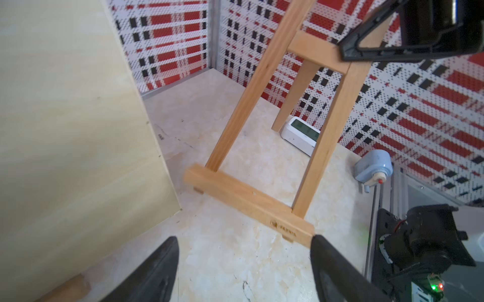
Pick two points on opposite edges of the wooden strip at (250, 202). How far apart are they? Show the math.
Real size: about 3.4 cm
Edges: (245, 213), (258, 190)
Size in the image = sqrt((258 - 245)^2 + (213 - 190)^2) = 26 px
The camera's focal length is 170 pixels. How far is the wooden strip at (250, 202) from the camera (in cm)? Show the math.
Distance = focal length * real size / size in the image = 170 * 3.4 / 26 = 22.2 cm
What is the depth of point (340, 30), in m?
0.461
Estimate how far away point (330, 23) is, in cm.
46.5
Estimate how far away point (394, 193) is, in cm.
50.1
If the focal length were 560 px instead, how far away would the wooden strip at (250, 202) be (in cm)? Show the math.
Distance = focal length * real size / size in the image = 560 * 3.4 / 26 = 73.2 cm
